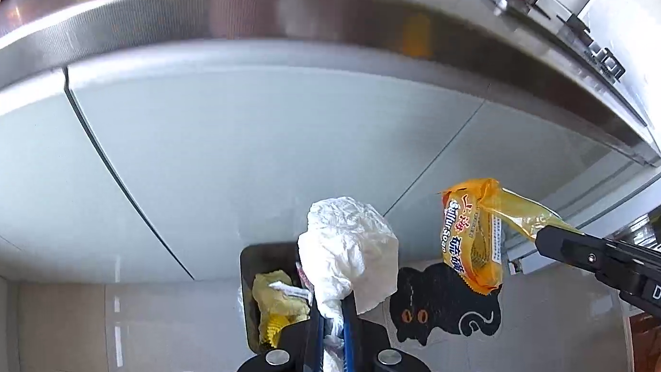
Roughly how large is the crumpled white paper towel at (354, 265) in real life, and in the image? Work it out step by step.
Real span ≈ 6.2 cm
Edges: (328, 198), (371, 309)
Span in the image = √((371 - 328)² + (309 - 198)²) = 119 px
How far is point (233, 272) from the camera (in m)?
0.69
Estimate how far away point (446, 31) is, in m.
0.15
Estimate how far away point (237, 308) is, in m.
0.79
